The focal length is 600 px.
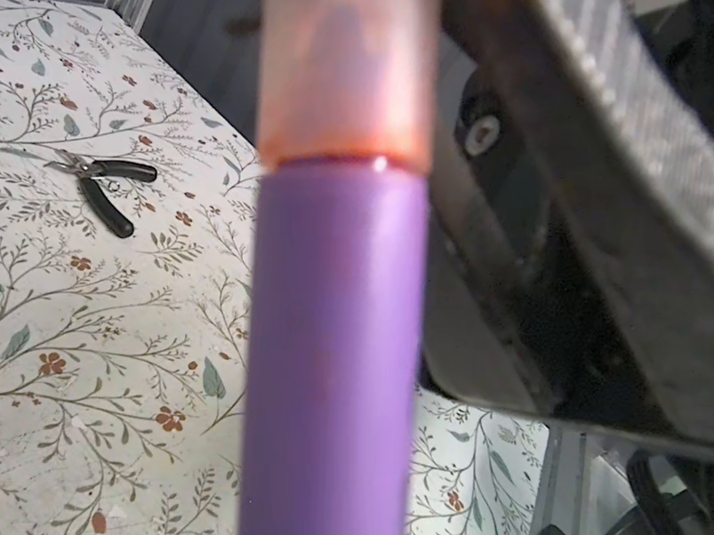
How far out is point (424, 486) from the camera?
46.4 cm

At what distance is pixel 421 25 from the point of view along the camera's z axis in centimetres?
4.9

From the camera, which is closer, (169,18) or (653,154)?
(653,154)

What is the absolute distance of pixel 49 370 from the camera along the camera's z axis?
0.325 meters

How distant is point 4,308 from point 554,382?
0.337 m

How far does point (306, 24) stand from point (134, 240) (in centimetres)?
43.6

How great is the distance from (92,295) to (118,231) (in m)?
0.070

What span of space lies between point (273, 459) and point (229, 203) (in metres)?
0.550

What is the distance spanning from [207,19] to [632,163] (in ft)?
2.641

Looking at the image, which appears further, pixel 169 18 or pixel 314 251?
pixel 169 18

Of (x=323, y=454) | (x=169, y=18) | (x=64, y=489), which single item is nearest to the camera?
(x=323, y=454)

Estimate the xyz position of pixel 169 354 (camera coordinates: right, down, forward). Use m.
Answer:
(-0.128, 0.055, 0.391)

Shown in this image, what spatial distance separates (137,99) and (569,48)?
2.083ft

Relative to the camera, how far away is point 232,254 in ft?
1.710

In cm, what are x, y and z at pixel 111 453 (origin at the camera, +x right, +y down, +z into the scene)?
(-13.5, 9.5, 31.3)

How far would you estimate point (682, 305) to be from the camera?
0.207 ft

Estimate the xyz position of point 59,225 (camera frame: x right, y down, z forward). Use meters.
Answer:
(-0.215, -0.028, 0.410)

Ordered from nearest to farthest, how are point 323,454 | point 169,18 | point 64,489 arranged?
point 323,454 < point 64,489 < point 169,18

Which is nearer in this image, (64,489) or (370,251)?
(370,251)

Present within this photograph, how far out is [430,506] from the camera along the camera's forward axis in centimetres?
45.2

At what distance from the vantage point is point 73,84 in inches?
21.80

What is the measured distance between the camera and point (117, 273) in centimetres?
41.3

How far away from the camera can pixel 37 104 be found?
1.626 ft
